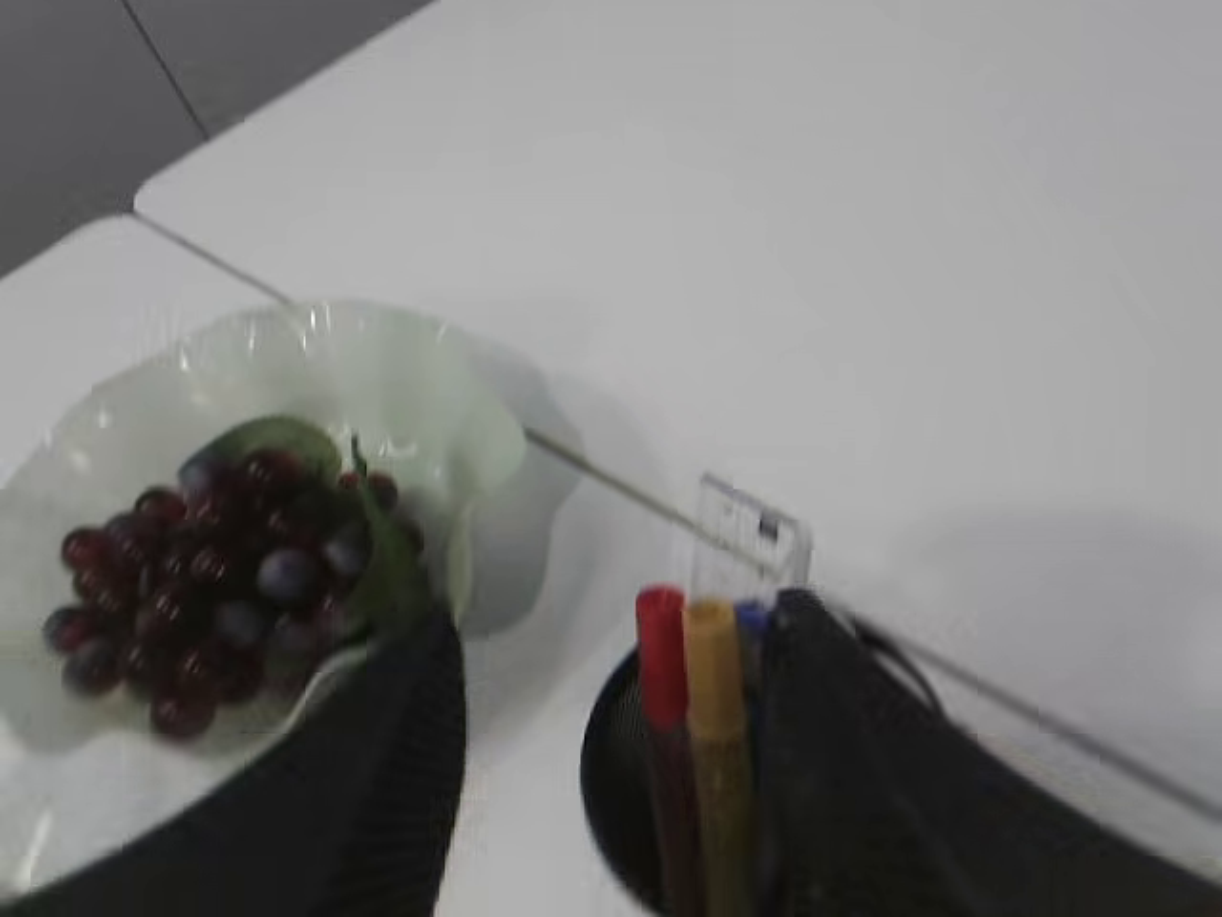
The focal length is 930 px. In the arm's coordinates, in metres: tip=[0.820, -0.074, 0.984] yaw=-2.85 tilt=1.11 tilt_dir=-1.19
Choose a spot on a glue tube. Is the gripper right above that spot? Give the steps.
Glue tube: at (659, 606)
Where the gripper would land: below the picture
Gap right in the picture ≈ 0.000 m
Gap up in the picture ≈ 0.044 m
Picture right, in the arm's axes = (cos(yaw), sin(yaw)) = (cos(-2.85), sin(-2.85)) = (-0.958, -0.287)
Picture up, in the arm's axes = (-sin(yaw), cos(yaw)) = (0.287, -0.958)
Move = gap right * picture right + gap up * picture up = 0.000 * (-0.958, -0.287) + 0.044 * (0.287, -0.958) = (0.013, -0.042) m
Goal = tip + move = (0.820, -0.074) + (0.013, -0.042) = (0.833, -0.116) m
Distance to move = sqrt(0.013^2 + (-0.042)^2) = 0.044 m
Lined up (within 0.02 m)? 0.044 >= 0.02, so no
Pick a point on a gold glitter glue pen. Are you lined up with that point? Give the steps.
Gold glitter glue pen: at (711, 625)
Where the gripper would land: below the picture
Gap right in the picture ≈ 0.011 m
Gap up in the picture ≈ 0.033 m
Picture right, in the arm's axes = (cos(yaw), sin(yaw)) = (cos(-2.85), sin(-2.85)) = (-0.958, -0.287)
Picture up, in the arm's axes = (-sin(yaw), cos(yaw)) = (0.287, -0.958)
Move = gap right * picture right + gap up * picture up = 0.011 * (-0.958, -0.287) + 0.033 * (0.287, -0.958) = (-0.001, -0.035) m
Goal = tip + move = (0.820, -0.074) + (-0.001, -0.035) = (0.819, -0.109) m
Distance to move = sqrt((-0.001)^2 + (-0.035)^2) = 0.035 m
Lined up (within 0.02 m)? 0.035 >= 0.02, so no
